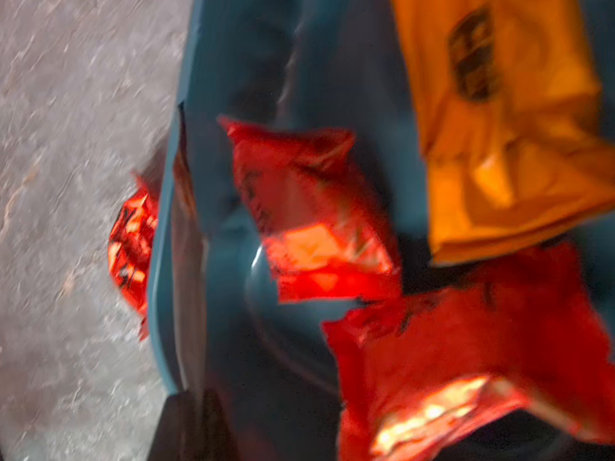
Looking at the surface at (464, 94) and the surface at (67, 221), what sits nearer the lens is the surface at (464, 94).
Compared with the surface at (562, 305), the surface at (80, 237) is farther from the lens by 148 millimeters.
The straight-line distance between the surface at (80, 237) and the surface at (67, 221) is 21 millimeters.
Weighing the surface at (102, 273) against the surface at (441, 190) for camera distance, the nearer is the surface at (441, 190).
From the surface at (102, 273) to the surface at (562, 305) it is 260 millimeters.
The direct distance between the surface at (441, 190) and the surface at (464, 94) works out to 30 millimeters.
The camera is separated from the surface at (602, 389) by 142 millimeters.
